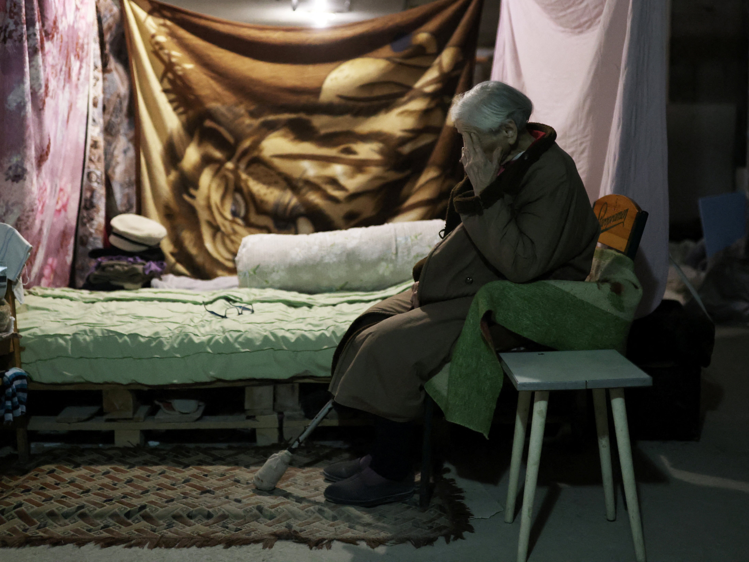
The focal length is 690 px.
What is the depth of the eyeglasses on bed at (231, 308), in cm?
302.3
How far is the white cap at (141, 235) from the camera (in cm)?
366.6
